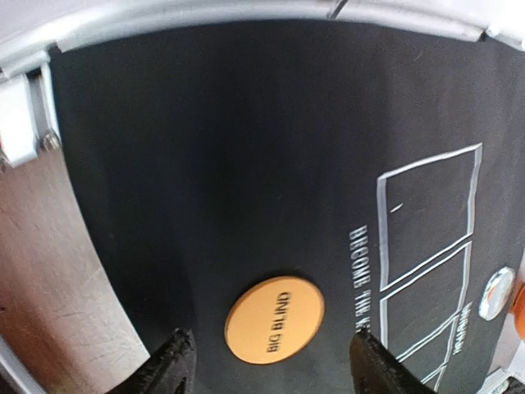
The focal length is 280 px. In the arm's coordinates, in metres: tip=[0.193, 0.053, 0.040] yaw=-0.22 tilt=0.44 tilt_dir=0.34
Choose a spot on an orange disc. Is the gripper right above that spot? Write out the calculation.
Orange disc: at (274, 318)
Where the gripper would land: (254, 314)
Error right in the picture ≈ 0.009 m
Error up in the picture ≈ -0.005 m
Picture right, in the arm's axes = (cos(yaw), sin(yaw)) = (cos(-0.22), sin(-0.22)) = (0.976, -0.218)
Picture up, in the arm's axes = (-sin(yaw), cos(yaw)) = (0.218, 0.976)
Move = error right × picture right + error up × picture up = 0.009 × (0.976, -0.218) + (-0.005) × (0.218, 0.976) = (0.008, -0.007) m
Goal = tip + move = (0.193, 0.053) + (0.008, -0.007) = (0.201, 0.046) m
Length of the move = √(0.008² + (-0.007)²) = 0.011 m
Lined up (within 0.02 m)? 0.011 < 0.02, so yes
